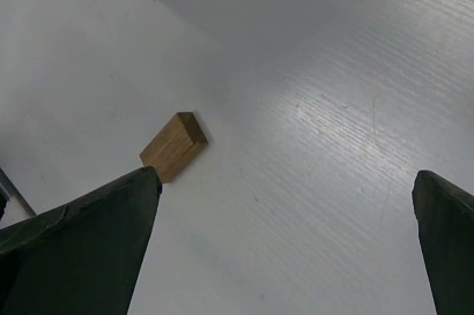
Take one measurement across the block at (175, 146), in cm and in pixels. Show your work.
Real span ≈ 3.4 cm
Endpoints: (160, 131), (191, 161)
Span in pixels = √((191 − 160)² + (161 − 131)²) = 43 px
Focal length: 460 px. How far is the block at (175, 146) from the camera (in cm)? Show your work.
Depth = focal length × real span ÷ span in pixels = 460 × 3.4 ÷ 43 = 36.4 cm
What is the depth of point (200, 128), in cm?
34.2
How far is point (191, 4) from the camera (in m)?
0.344
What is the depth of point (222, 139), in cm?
33.0
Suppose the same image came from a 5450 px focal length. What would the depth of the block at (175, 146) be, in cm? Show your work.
Depth = focal length × real span ÷ span in pixels = 5450 × 3.4 ÷ 43 = 430.9 cm
